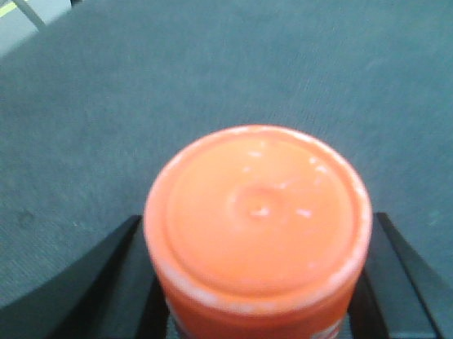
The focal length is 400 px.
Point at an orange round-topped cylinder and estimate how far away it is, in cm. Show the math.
Location: (257, 213)
Edges: (144, 231), (371, 231)
Span in pixels = 371 - 144 = 227 px
Actual span ~ 4.4 cm
Depth = focal length * actual span / span in pixels = 400 * 4.4 / 227 = 7.8 cm
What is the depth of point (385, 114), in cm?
26.9
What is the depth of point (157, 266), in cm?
7.4
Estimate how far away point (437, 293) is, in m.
0.08
